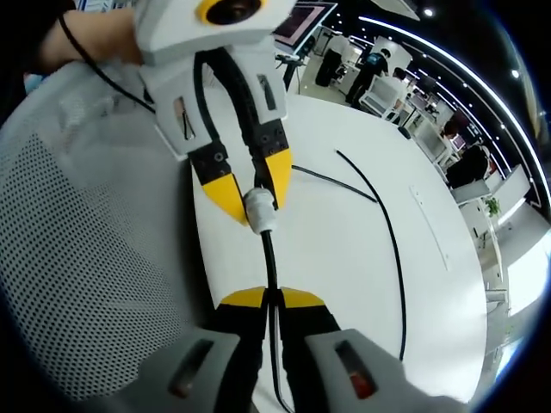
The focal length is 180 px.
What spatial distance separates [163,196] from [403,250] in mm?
446

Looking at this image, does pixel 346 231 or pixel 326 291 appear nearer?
pixel 326 291

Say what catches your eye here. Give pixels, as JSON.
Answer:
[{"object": "black cable", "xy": [269, 253]}]

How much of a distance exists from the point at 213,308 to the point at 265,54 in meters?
0.242

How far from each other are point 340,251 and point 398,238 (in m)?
0.168

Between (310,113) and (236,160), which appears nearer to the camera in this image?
(236,160)

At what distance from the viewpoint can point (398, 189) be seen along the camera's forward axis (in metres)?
0.419

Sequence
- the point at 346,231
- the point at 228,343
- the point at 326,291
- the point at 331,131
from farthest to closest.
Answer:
the point at 331,131 > the point at 346,231 > the point at 326,291 > the point at 228,343

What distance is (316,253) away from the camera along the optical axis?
24.9 centimetres

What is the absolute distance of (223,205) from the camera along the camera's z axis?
0.382ft

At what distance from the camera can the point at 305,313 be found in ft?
0.257

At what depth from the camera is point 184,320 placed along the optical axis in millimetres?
154

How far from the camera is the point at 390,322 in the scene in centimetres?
21.3

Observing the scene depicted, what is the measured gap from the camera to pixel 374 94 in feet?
7.097

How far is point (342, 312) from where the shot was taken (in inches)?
8.21

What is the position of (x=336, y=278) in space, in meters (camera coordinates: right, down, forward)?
(0.086, 0.098, 0.235)

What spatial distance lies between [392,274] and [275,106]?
12.70 inches

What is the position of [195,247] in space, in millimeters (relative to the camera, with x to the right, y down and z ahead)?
(-101, 48, 210)
